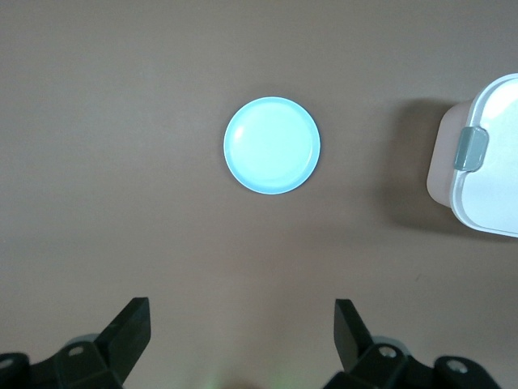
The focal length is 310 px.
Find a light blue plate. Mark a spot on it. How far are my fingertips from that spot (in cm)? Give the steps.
Where the fingertips would meet: at (241, 316), depth ≈ 16.4 cm
Light blue plate: at (272, 139), depth ≈ 61.1 cm
Forward = object depth - fingertip depth = 61.1 - 16.4 = 44.7 cm
Right of the fingertips ≈ 3.1 cm
Down from the fingertips ≈ -17.5 cm
Straight-line distance = √(forward² + right² + down²) = √(44.7² + 3.1² + (-17.5)²) = 48.1 cm
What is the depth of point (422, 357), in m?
0.687
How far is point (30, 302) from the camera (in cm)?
68.6
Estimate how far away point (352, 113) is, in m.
0.610
